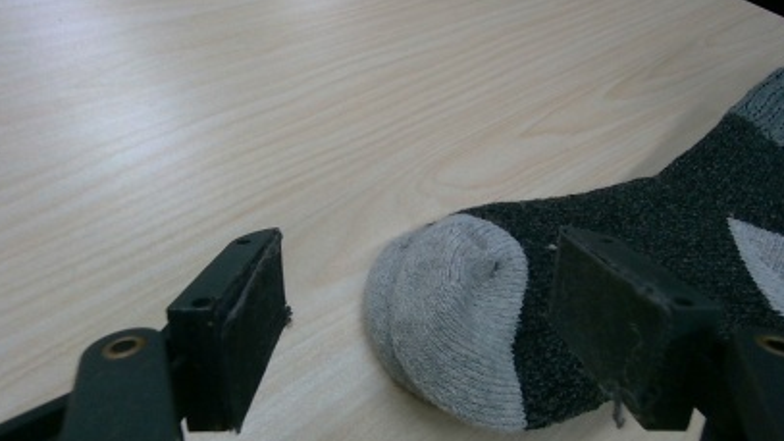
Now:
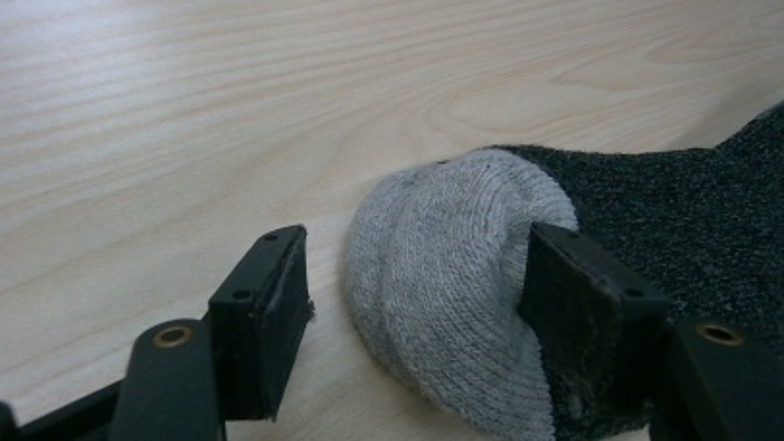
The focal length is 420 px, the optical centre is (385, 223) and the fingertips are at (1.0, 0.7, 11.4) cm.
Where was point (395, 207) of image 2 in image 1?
[395, 267]
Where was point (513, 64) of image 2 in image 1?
[486, 127]
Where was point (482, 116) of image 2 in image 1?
[464, 177]
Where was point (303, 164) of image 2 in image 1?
[327, 241]
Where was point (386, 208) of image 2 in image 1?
[388, 269]
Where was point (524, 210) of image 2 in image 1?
[482, 257]
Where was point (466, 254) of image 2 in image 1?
[438, 296]
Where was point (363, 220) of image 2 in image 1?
[373, 280]
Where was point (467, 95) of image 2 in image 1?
[449, 161]
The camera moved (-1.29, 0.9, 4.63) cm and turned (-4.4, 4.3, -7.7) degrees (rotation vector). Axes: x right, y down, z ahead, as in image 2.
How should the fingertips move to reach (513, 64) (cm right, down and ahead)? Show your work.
Same point in image 1: (486, 127)
Lens distortion: small
Without the rotation = (486, 127) rotated by (4.4, -4.3, 7.7) degrees = (469, 107)
Shift in x = 469 - 513 = -44 px
Pixels from centre = 469 - 385 = 84 px
Depth = (focal length * move right - pixels from centre * move ahead) / shift = (420 * (-1.29) - 84 * 4.63) / (-44) = (-541.8 - 388.92) / (-44) = -930.72 / (-44) = 21.2 cm
Right of the camera = (x - centre x) * depth / focal length = (513 - 385) * 21.2 / 420 = 6.5 cm
Down from the camera = (y - centre y) * depth / focal length = (64 - 223) * 21.2 / 420 = -8.0 cm
From the fingertips = (right, down, depth) - fingertips = (6.5, -8.0, 21.2) - (1.0, 0.7, 11.4) = (5.5, -8.7, 9.8) cm
Between the fingers? no
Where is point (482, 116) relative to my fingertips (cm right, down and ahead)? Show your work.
Same point in image 1: (464, 177)
Lens distortion: small
Without the rotation = (464, 177) rotated by (4.4, -4.3, 7.7) degrees = (440, 154)
Shift in x = 440 - 482 = -42 px
Pixels from centre = 440 - 385 = 55 px
Depth = (focal length * move right - pixels from centre * move ahead) / shift = (420 * (-1.29) - 55 * 4.63) / (-42) = (-541.8 - 254.65) / (-42) = -796.45 / (-42) = 19.0 cm
Right of the camera = (x - centre x) * depth / focal length = (482 - 385) * 19.0 / 420 = 4.4 cm
Down from the camera = (y - centre y) * depth / focal length = (116 - 223) * 19.0 / 420 = -4.8 cm
From the fingertips = (right, down, depth) - fingertips = (4.4, -4.8, 19.0) - (1.0, 0.7, 11.4) = (3.4, -5.5, 7.6) cm
Between the fingers? no
